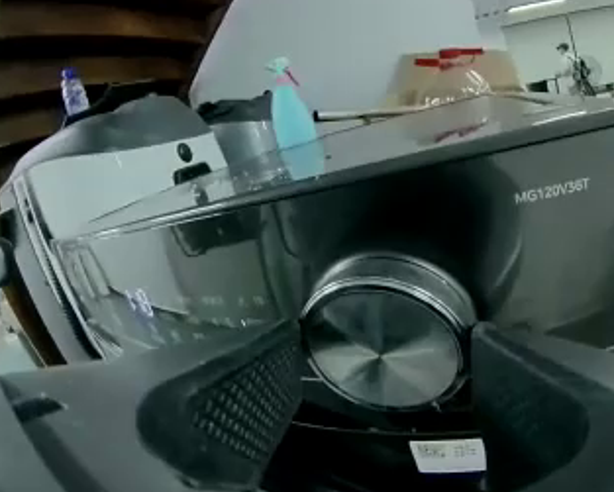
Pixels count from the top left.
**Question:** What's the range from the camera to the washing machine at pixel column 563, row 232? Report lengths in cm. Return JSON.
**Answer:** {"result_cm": 7.5}

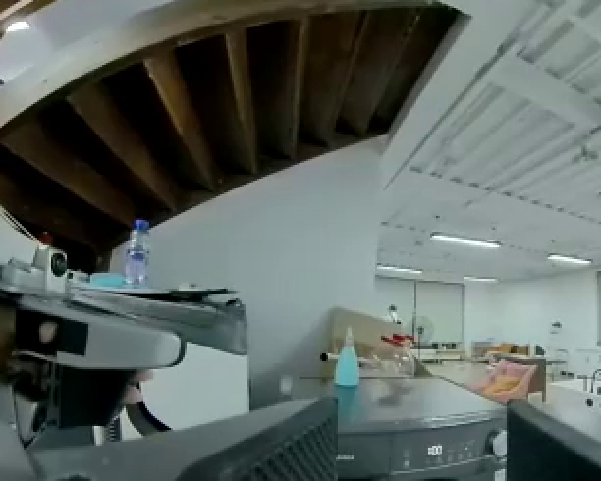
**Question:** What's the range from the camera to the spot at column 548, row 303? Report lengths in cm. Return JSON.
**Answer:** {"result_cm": 384.8}

